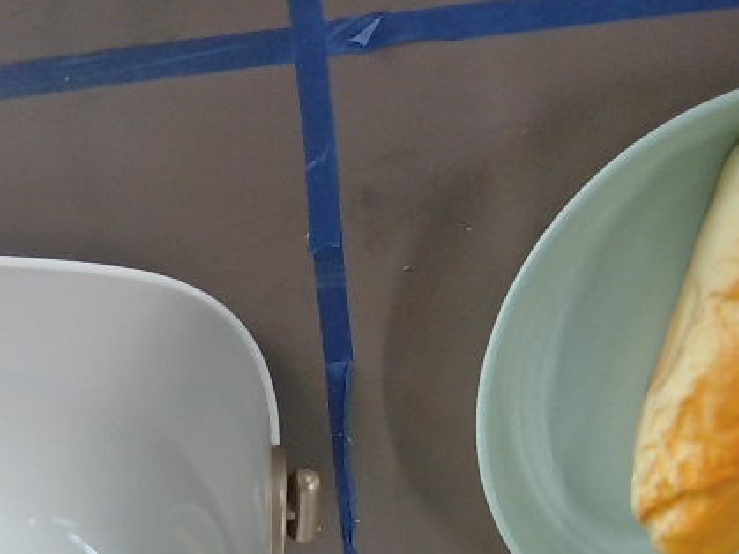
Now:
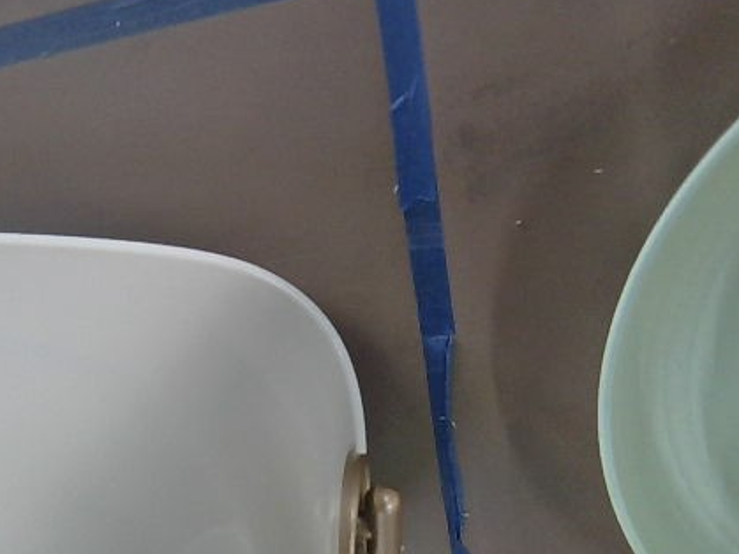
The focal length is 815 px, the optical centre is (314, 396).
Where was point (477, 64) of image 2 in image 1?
[377, 138]
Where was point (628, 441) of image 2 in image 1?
[495, 447]
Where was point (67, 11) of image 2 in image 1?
[19, 64]
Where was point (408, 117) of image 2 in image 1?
[319, 177]
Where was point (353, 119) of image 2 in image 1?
[274, 175]
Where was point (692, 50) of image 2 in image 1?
[539, 139]
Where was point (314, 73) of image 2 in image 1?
[242, 135]
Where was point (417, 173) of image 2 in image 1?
[325, 223]
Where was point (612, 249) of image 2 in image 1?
[480, 291]
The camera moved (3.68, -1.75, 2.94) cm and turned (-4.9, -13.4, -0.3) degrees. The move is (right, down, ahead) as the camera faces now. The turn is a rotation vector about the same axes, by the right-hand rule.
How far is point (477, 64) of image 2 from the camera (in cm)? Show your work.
Match in image 1: (377, 138)
Lens distortion: small
With the camera's turn undone = (377, 138) rotated by (4.9, 13.4, 0.3) degrees = (583, 45)
Shift in x = 583 - 477 = 106 px
Pixels from centre = 583 - 314 = 269 px
Depth = (focal length * move right - pixels from centre * move ahead) / shift = (815 * 3.68 - 269 * 2.94) / 106 = (2999.2 - 790.86) / 106 = 2208.34 / 106 = 20.8 cm
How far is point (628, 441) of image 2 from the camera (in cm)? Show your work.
Match in image 1: (495, 447)
Lens distortion: small
With the camera's turn undone = (495, 447) rotated by (4.9, 13.4, 0.3) degrees = (710, 380)
Shift in x = 710 - 628 = 82 px
Pixels from centre = 710 - 314 = 396 px
Depth = (focal length * move right - pixels from centre * move ahead) / shift = (815 * 3.68 - 396 * 2.94) / 82 = (2999.2 - 1164.24) / 82 = 1834.96 / 82 = 22.4 cm
